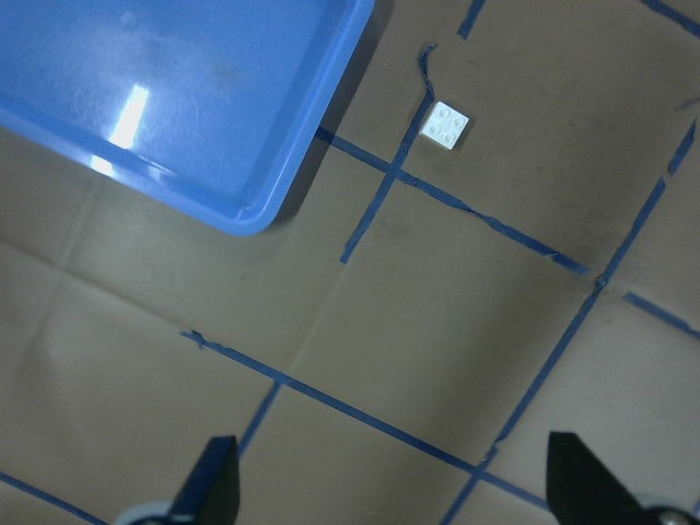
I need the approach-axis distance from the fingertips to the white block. 31.3 centimetres
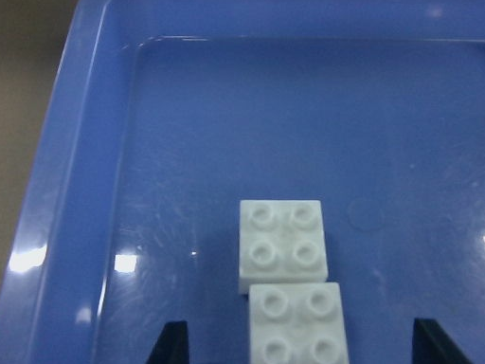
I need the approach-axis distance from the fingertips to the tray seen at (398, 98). 8.3 centimetres
